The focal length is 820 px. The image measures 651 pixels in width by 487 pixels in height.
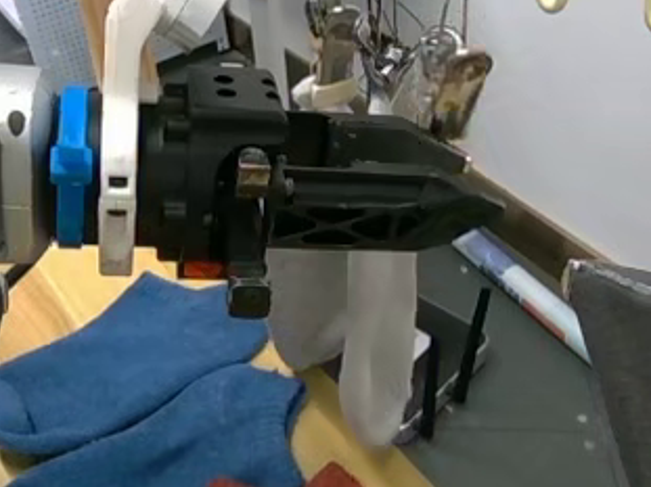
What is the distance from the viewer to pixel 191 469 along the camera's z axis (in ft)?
1.338

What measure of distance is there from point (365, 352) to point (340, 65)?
12.7 centimetres

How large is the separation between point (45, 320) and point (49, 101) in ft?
0.988

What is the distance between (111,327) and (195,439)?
0.107 m

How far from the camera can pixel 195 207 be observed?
235 millimetres

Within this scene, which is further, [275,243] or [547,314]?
[547,314]

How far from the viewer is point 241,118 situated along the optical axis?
23.0 centimetres

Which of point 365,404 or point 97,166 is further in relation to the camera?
point 365,404

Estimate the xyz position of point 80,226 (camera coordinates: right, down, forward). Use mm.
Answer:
(-72, -5, 237)

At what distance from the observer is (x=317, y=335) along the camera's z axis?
1.327ft

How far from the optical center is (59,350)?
0.472 meters

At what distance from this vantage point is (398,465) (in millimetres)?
414

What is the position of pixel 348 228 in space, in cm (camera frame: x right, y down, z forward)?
(0.7, -0.4, 25.3)

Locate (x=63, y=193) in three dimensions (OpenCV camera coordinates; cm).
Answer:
(-7.5, -1.4, 22.9)

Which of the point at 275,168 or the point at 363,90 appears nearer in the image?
the point at 275,168

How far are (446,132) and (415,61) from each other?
0.030 m

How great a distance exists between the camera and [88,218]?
23.6 centimetres

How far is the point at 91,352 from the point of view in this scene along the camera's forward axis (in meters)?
0.474

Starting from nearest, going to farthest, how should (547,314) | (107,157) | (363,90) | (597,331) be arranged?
(597,331) → (107,157) → (363,90) → (547,314)

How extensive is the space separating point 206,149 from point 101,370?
272mm

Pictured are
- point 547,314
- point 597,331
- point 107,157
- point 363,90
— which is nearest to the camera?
point 597,331

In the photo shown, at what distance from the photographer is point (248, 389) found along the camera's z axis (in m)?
0.446

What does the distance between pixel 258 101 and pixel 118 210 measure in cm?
5.1
